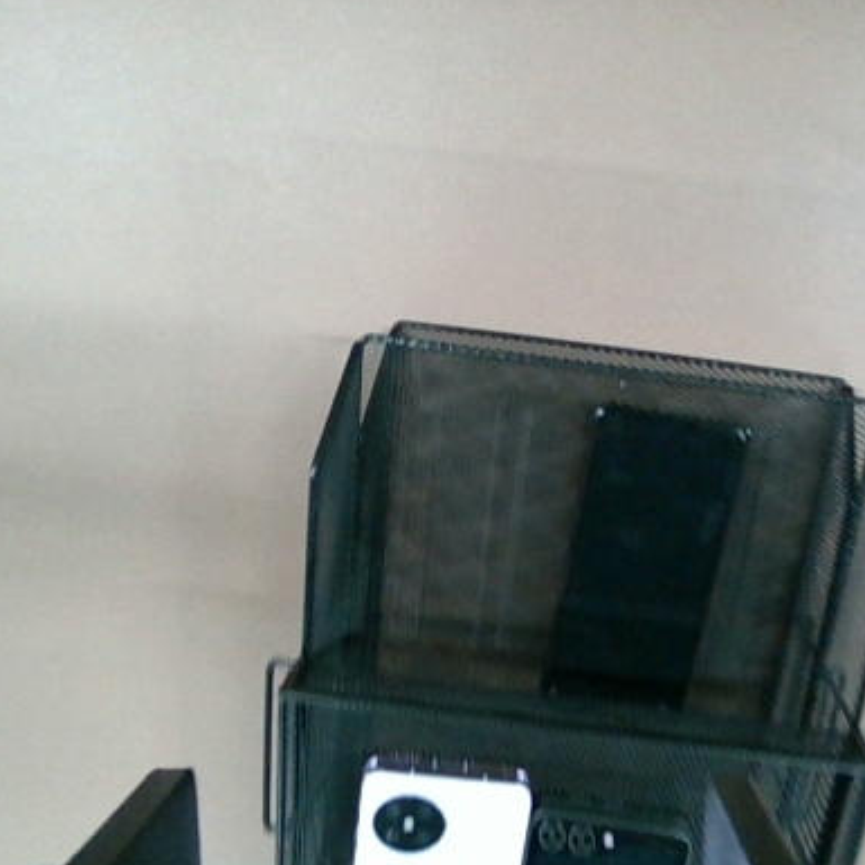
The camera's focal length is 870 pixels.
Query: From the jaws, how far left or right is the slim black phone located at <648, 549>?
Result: The TCP must translate sideways to align with the slim black phone located at <648, 549>, by 86 mm right.
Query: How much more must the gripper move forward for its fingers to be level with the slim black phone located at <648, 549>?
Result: Counting only the direction the gripper points, the slim black phone located at <648, 549> is ahead of the jaw tips by 316 mm.
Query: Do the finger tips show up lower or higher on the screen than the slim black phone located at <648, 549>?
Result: The finger tips are lower in the picture.
